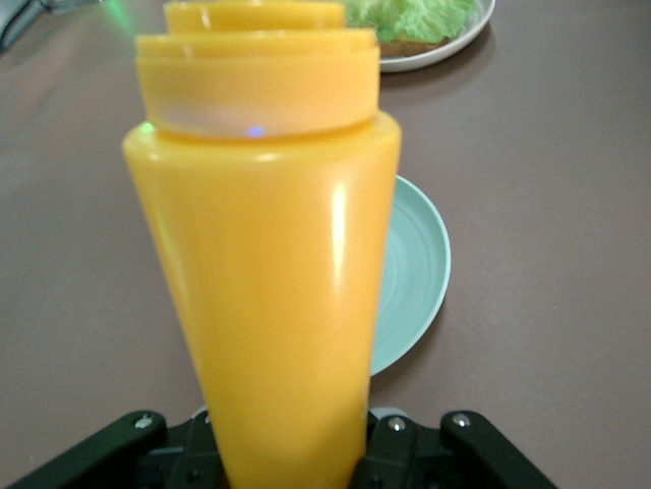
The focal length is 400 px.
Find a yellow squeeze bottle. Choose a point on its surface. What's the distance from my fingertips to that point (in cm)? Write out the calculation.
Where the fingertips would meet: pixel (302, 389), depth ≈ 16.4 cm
Yellow squeeze bottle: pixel (262, 153), depth ≈ 5.8 cm
Forward = object depth − fingertip depth = 5.8 − 16.4 = -10.6 cm
Right of the fingertips ≈ 0.1 cm
Down from the fingertips ≈ -7.3 cm
Distance = √(forward² + right² + down²) = √((-10.6)² + 0.1² + (-7.3)²) = 12.9 cm
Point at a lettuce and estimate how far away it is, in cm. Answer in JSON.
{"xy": [428, 20], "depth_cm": 42.2}
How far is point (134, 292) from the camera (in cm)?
36.2
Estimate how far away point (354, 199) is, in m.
0.066
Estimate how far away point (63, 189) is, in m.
0.481
